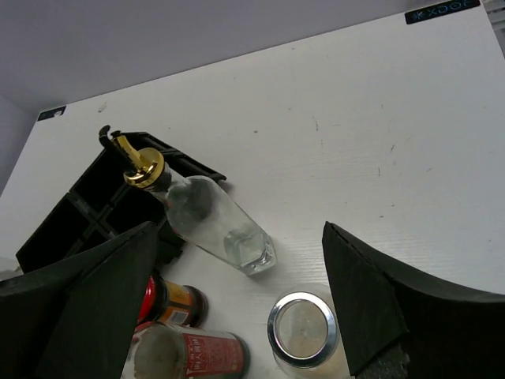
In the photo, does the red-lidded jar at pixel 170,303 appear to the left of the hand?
Yep
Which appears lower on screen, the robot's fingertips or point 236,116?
In the picture, the robot's fingertips appear lower than point 236,116.
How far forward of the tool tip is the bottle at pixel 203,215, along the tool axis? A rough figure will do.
About 9 centimeters.
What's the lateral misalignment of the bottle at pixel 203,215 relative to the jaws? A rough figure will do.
4 centimeters left or so.
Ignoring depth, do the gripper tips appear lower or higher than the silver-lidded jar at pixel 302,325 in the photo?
The gripper tips are higher in the photo.
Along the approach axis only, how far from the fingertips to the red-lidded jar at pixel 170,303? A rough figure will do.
5 centimeters ahead.
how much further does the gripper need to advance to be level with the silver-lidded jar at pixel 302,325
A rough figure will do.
1 centimeter along the approach axis.
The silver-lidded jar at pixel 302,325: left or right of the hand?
It's right for the silver-lidded jar at pixel 302,325.
